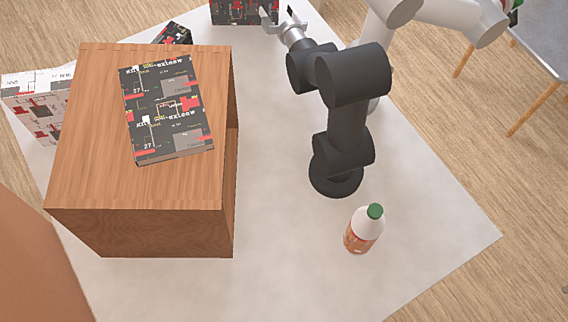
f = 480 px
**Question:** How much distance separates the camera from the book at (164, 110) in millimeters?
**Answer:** 860 millimetres

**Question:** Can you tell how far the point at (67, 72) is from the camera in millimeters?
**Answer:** 1035 millimetres

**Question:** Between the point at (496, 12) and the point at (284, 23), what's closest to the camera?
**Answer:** the point at (496, 12)

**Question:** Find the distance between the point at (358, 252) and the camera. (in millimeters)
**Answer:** 1077 millimetres

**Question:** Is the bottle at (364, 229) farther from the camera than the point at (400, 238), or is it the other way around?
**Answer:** the point at (400, 238)

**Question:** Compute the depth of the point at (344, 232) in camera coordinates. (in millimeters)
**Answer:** 1104 millimetres

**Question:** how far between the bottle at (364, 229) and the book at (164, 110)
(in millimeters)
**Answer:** 448 millimetres

